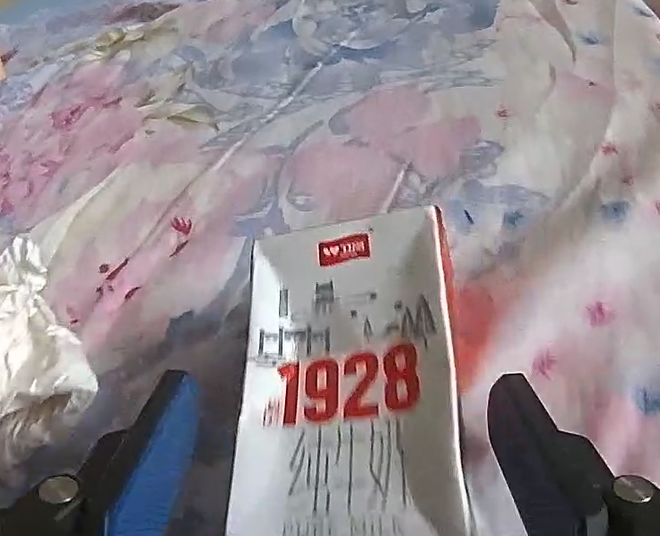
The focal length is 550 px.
What is the depth value of pixel (151, 377) in centimetres? Tell me briefly.
=> Pixel (151, 377) sits 16.4 cm from the camera.
What depth does the camera see pixel (659, 401) at in centimetres? Tell me briefly.
=> In camera coordinates, pixel (659, 401) has a depth of 11.4 cm.
Does pixel (654, 224) sit beyond the 30 cm mark from the camera?
=> no
Can you tell how far pixel (641, 128) is from the camera in centimetres? Tell me briefly.
=> Seen from the camera, pixel (641, 128) lies at a depth of 16.5 cm.
